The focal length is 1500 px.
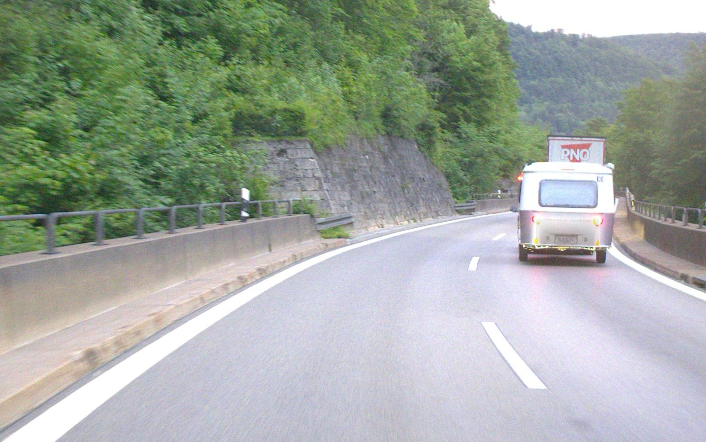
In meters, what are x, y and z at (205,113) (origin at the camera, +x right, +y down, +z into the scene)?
(-4.07, -2.95, 41.32)

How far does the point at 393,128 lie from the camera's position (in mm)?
63887

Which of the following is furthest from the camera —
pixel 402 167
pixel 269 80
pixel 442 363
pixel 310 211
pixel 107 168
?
pixel 402 167

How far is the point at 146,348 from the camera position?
1431cm

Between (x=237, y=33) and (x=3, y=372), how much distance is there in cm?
3777

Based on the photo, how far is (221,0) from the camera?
51.8m

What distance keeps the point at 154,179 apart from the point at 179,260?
53.6 feet

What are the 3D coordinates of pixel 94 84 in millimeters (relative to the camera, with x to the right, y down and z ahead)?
(-6113, -3201, 35230)

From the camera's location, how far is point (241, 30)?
48183mm

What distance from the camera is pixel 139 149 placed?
106 ft

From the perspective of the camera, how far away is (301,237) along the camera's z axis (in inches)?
1394

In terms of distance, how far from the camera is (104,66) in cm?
3692

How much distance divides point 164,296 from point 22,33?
1685cm

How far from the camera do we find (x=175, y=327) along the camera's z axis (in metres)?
16.2

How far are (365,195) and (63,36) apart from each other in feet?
52.4

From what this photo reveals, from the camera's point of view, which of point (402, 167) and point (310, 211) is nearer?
point (310, 211)

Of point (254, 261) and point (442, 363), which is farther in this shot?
point (254, 261)

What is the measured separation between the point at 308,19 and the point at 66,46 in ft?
56.2

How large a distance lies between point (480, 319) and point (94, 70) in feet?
69.2

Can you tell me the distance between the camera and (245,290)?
72.7 feet

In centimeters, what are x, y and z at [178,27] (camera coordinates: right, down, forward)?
(-547, -603, 4693)

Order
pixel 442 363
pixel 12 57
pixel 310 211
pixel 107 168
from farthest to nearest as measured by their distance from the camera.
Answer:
pixel 310 211 → pixel 12 57 → pixel 107 168 → pixel 442 363

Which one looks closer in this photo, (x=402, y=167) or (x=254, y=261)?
(x=254, y=261)
